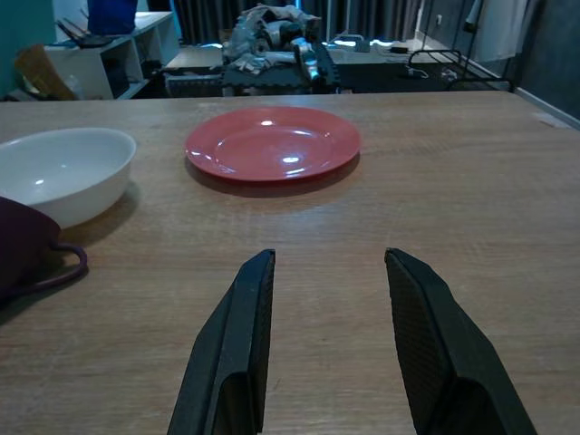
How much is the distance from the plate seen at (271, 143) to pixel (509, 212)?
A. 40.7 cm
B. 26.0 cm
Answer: B.
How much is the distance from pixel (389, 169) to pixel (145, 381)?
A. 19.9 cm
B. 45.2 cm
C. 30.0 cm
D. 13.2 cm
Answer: C.
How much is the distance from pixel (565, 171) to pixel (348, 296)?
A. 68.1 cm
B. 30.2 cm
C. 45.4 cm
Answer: B.
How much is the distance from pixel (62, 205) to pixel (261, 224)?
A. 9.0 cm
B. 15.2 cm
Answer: B.
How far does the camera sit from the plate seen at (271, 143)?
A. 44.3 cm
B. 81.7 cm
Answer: A.
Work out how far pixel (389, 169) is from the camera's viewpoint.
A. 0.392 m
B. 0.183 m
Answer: A.
